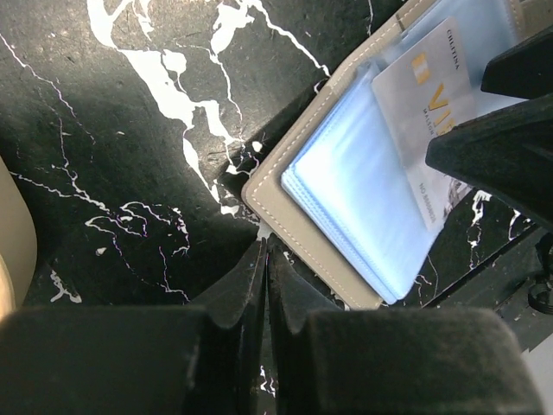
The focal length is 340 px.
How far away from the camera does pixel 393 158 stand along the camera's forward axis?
0.148m

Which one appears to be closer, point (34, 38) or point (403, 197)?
point (34, 38)

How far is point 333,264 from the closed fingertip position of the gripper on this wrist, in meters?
0.032

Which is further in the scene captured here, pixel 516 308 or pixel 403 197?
pixel 516 308

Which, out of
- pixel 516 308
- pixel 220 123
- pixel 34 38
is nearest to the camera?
pixel 34 38

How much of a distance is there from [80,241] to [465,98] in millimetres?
177

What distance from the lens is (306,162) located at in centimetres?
12.7

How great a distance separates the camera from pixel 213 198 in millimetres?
137

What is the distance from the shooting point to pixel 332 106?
0.137 meters

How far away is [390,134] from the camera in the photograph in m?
0.144

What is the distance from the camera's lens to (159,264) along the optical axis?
13.6 cm

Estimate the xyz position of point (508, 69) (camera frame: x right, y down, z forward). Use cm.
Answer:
(10.7, -6.3, 15.0)

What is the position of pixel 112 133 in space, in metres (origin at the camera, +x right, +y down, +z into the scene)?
(-0.054, -0.026, 0.115)

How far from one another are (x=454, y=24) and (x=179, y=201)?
140 millimetres

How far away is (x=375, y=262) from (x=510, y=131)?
7.5cm

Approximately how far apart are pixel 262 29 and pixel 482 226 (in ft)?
0.603

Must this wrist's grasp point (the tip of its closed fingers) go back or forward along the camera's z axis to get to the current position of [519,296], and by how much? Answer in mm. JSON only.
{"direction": "forward", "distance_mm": 114}

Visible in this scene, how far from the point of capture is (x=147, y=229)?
13.0cm

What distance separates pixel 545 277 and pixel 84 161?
12.89 inches

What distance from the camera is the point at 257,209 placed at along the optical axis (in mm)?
138

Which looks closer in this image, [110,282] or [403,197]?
[110,282]

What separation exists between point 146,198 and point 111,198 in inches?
0.47

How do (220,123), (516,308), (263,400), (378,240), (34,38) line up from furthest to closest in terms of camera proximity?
1. (516,308)
2. (263,400)
3. (378,240)
4. (220,123)
5. (34,38)

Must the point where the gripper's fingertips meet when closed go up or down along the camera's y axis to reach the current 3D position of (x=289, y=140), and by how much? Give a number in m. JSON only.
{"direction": "up", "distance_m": 0.046}

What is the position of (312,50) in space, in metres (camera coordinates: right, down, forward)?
(0.017, -0.064, 0.135)

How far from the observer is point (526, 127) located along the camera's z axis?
0.327ft

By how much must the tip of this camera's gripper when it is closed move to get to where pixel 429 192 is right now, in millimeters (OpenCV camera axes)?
(79, -27, 14)
